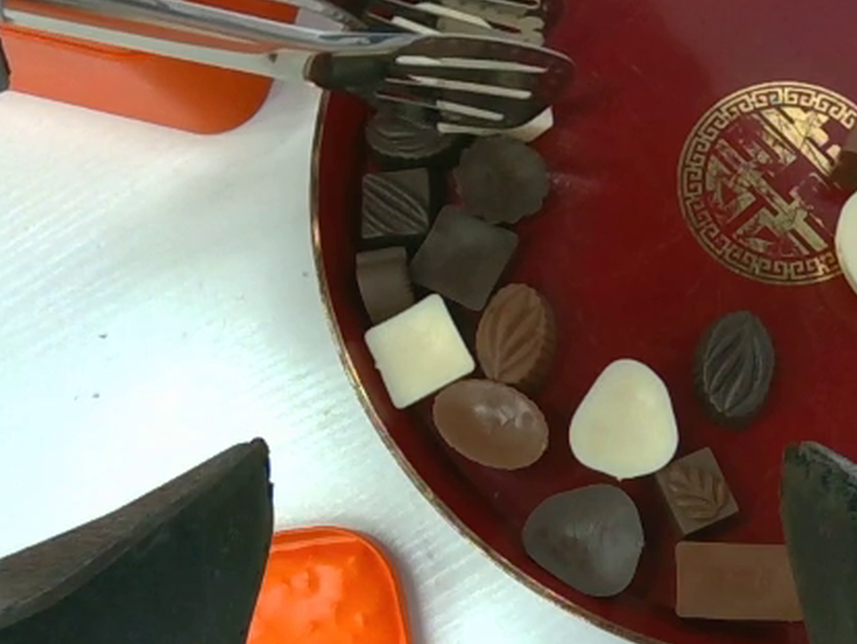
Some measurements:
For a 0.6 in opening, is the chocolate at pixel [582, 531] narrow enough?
no

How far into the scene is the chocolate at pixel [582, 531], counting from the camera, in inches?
~10.2 in

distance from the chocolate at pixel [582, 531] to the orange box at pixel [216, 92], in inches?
~7.4 in

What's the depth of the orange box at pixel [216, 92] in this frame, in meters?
~0.298 m

